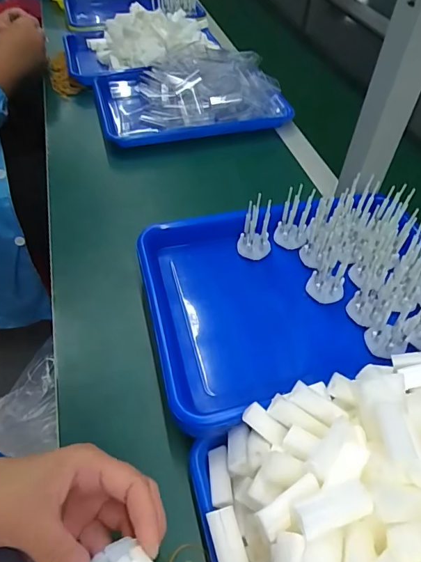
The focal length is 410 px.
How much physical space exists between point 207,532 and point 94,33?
1027 millimetres

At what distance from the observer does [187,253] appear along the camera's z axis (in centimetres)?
50.0

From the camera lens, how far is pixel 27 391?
2.592ft

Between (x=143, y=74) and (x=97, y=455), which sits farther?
(x=143, y=74)

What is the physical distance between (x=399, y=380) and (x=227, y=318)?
0.236 metres

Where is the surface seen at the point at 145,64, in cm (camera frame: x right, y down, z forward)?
(-12.9, -42.6, 81.3)

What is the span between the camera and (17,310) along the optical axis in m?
1.038

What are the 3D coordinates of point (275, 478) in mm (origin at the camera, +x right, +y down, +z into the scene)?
(44, 135, 277)

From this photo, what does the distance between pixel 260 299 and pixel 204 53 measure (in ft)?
1.808

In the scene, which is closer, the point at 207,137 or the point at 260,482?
the point at 260,482

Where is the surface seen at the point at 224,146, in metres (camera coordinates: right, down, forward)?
(0.025, -0.237, 0.727)

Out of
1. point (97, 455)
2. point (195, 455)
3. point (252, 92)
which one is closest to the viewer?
point (97, 455)

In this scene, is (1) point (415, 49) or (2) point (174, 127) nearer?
(1) point (415, 49)

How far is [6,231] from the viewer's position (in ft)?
2.822

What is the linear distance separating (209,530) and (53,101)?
0.823 m

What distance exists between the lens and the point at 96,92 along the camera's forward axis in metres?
0.770

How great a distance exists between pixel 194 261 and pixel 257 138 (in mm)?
335

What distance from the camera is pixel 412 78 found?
1.489 ft

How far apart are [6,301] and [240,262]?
750 millimetres

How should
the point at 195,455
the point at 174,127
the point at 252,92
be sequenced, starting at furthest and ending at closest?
the point at 252,92
the point at 174,127
the point at 195,455

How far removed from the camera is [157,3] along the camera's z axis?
104.8 centimetres

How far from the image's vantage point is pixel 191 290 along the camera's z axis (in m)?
0.518

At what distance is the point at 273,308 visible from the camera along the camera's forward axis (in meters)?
0.496
